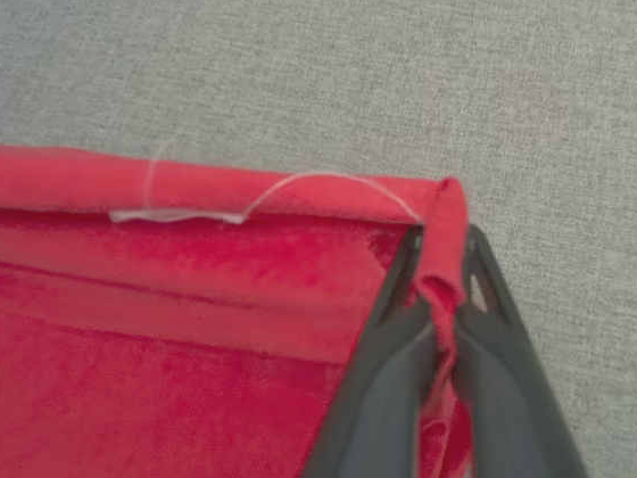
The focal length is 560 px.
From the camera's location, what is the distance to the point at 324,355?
0.157 metres

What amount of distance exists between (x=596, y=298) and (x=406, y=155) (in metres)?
0.070

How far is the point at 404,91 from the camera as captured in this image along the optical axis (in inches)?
7.05

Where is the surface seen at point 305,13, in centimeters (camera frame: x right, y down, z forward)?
(-0.5, -8.0, 19.6)

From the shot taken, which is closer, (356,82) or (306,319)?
(306,319)

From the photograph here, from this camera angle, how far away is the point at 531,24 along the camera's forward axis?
7.00 inches

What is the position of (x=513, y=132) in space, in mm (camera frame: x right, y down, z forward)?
(61, -33, 167)

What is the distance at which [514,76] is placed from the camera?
0.567 feet

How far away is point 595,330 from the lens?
0.478 feet

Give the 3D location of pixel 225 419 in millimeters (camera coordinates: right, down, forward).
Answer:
(-24, 48, 160)

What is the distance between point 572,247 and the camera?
0.502ft

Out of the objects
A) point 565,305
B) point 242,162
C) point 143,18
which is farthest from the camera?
point 143,18

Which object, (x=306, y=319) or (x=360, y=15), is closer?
(x=306, y=319)

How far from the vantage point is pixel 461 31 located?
18.2 centimetres

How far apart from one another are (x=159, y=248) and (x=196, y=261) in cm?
1.2

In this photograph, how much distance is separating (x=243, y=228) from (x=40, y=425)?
7.6 centimetres

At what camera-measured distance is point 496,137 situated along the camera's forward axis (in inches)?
6.60

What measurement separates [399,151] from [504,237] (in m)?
0.042

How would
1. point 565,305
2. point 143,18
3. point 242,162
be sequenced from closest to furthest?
point 565,305 < point 242,162 < point 143,18

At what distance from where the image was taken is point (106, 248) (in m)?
0.175

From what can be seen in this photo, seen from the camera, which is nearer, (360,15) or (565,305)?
(565,305)

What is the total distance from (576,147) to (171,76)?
13.7 centimetres

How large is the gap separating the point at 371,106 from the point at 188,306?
82 mm
